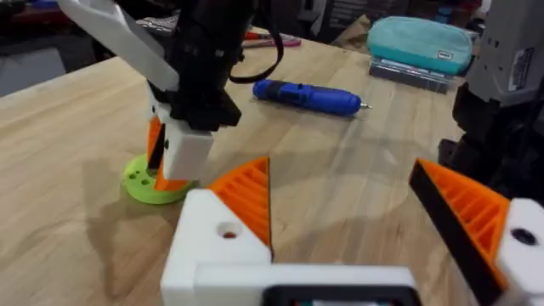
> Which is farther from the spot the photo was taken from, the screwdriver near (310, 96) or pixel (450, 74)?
Pixel (450, 74).
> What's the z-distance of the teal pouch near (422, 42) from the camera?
Approximately 72 cm.
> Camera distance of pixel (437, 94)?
Approximately 73 cm.
